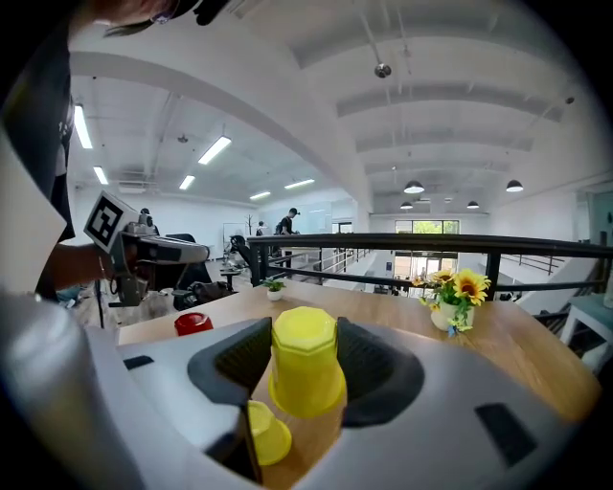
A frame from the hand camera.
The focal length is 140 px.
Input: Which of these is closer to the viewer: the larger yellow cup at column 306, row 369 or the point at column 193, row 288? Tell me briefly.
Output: Should be the larger yellow cup at column 306, row 369.
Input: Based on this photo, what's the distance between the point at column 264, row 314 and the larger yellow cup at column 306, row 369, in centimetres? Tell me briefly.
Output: Roughly 42.0cm.
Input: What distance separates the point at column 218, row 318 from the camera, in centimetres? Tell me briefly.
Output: Roughly 41.3cm.
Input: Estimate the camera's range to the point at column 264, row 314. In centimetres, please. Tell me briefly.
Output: About 45.5cm from the camera.
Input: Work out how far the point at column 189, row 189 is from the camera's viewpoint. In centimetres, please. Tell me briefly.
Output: 444.1cm or so.
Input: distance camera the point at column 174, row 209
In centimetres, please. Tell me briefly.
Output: Depth: 413.1cm.
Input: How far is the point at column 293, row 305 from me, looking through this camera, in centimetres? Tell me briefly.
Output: 52.0cm.
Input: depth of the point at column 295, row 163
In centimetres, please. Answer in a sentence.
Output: The camera is 434.1cm from the point at column 295, row 163.
